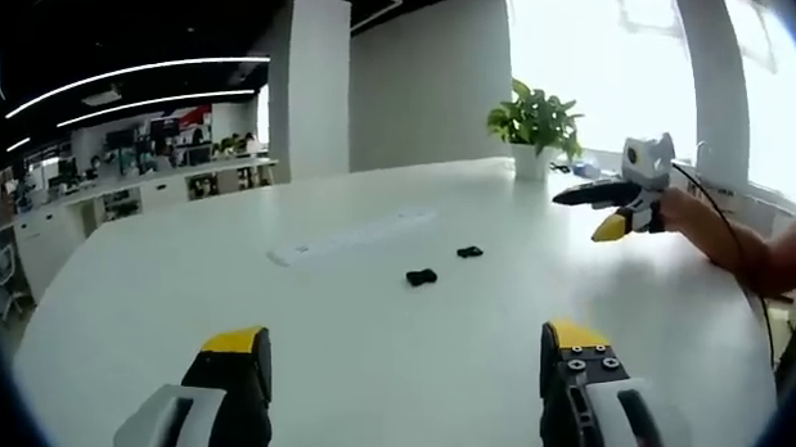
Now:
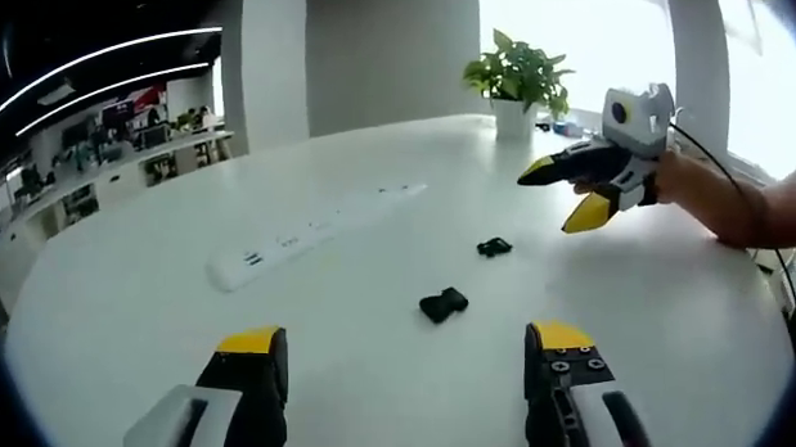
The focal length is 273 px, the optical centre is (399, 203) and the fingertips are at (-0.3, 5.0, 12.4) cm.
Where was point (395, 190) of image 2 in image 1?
[413, 216]
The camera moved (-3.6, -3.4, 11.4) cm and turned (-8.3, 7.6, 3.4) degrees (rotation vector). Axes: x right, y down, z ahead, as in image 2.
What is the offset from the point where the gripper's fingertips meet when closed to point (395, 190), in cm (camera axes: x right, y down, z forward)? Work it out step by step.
Match in image 1: (413, 216)
Lens distortion: small
Corrected for the turn = (413, 216) rotated by (8.3, -7.6, -3.4) degrees = (376, 177)
Shift in x = 376 - 395 = -19 px
Pixels from centre = 376 - 399 = -23 px
Depth = (focal length × move right - pixels from centre × move ahead) / shift = (273 × (-3.6) - (-23) × 11.4) / (-19) = (-982.8 - (-262.2)) / (-19) = -720.6 / (-19) = 37.9 cm
Right of the camera = (x - centre x) × depth / focal length = (395 - 399) × 37.9 / 273 = -0.6 cm
Down from the camera = (y - centre y) × depth / focal length = (190 - 203) × 37.9 / 273 = -1.8 cm
From the fingertips = (right, down, depth) - fingertips = (-0.6, -1.8, 37.9) - (-0.3, 5.0, 12.4) = (-0.3, -6.8, 25.5) cm
Between the fingers? no
